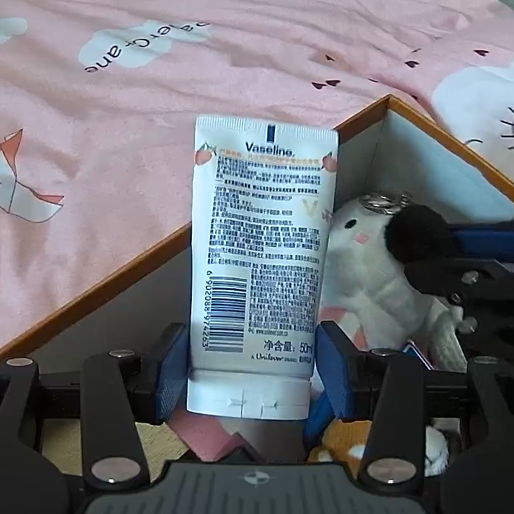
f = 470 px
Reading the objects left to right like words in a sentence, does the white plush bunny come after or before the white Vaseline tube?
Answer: After
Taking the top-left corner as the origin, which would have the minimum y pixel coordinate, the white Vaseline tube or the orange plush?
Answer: The white Vaseline tube
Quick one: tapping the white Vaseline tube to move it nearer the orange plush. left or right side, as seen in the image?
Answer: Left
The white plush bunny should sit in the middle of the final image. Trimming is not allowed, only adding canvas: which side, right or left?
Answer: Right
